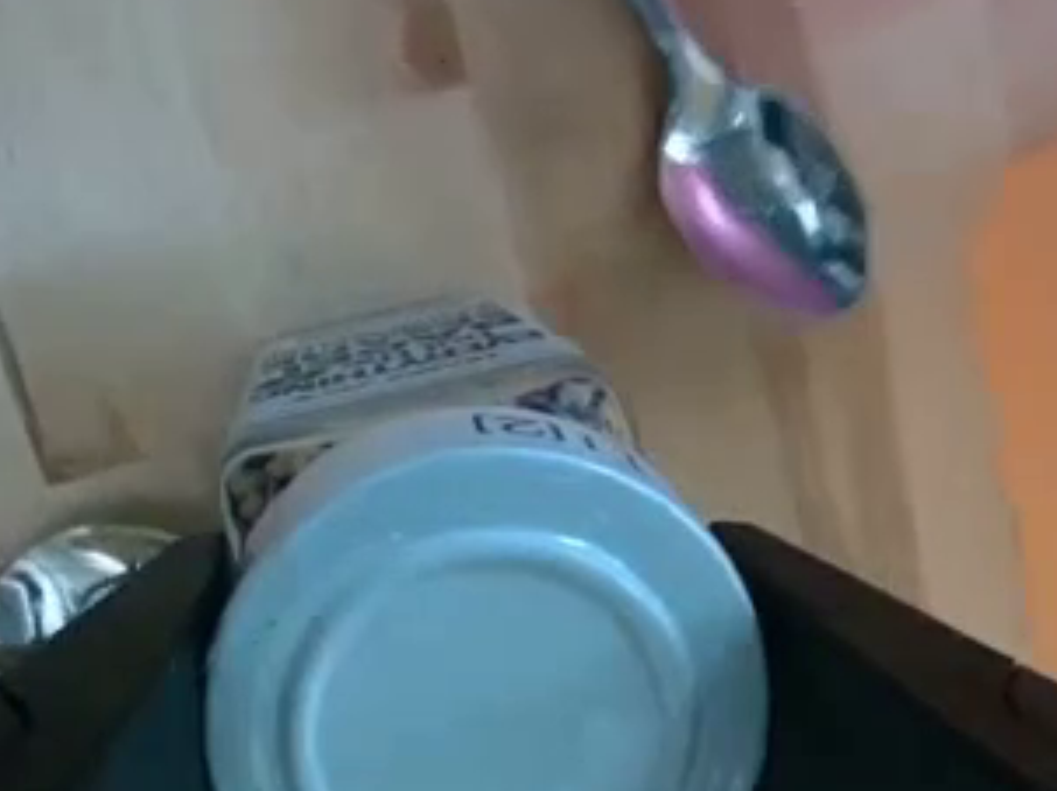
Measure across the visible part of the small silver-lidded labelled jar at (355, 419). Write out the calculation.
True span ≈ 4.0 cm
Endpoints: (226, 455), (584, 356)
Span in pixels = √((584 − 226)² + (455 − 356)²) = 371 px
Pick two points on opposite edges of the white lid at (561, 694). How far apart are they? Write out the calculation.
True span ≈ 4.3 cm
Endpoints: (211, 694), (764, 694)
Span in pixels = 764 − 211 = 553 px
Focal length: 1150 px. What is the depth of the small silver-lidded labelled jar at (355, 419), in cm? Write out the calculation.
Depth = focal length × true span / span in pixels = 1150 × 4.0 / 371 = 12.4 cm
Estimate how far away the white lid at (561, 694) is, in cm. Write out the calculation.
Depth = focal length × true span / span in pixels = 1150 × 4.3 / 553 = 8.9 cm
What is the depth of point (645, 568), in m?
0.09
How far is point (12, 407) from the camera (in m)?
0.19
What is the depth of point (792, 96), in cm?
19.1
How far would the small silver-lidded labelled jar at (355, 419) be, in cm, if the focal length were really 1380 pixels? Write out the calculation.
Depth = focal length × true span / span in pixels = 1380 × 4.0 / 371 = 14.9 cm
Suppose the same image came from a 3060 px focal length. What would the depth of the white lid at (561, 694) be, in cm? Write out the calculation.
Depth = focal length × true span / span in pixels = 3060 × 4.3 / 553 = 23.8 cm
